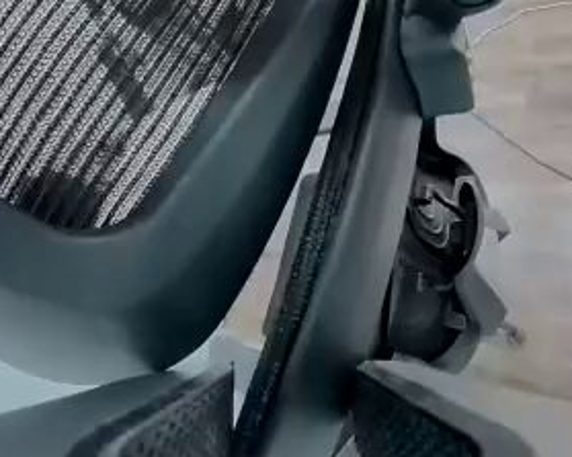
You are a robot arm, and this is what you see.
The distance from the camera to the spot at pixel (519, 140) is 96 centimetres.
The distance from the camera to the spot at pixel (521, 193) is 91 centimetres.
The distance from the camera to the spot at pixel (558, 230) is 81 centimetres.
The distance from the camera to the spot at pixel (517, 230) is 89 centimetres.
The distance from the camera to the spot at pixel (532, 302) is 81 centimetres.
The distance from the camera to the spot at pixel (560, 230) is 80 centimetres.
